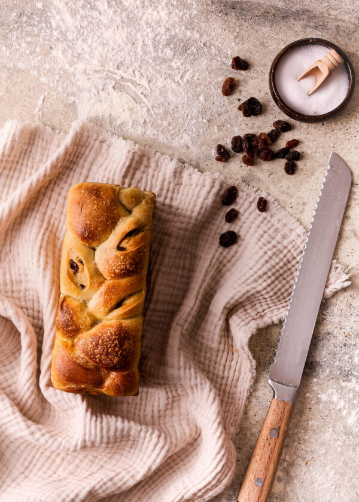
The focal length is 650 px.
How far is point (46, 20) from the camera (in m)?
0.59
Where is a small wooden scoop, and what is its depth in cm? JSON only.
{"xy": [322, 69], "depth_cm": 55.0}
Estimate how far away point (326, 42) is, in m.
0.56
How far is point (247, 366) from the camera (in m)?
0.58
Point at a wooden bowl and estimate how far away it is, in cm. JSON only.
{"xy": [294, 112], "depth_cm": 56.0}
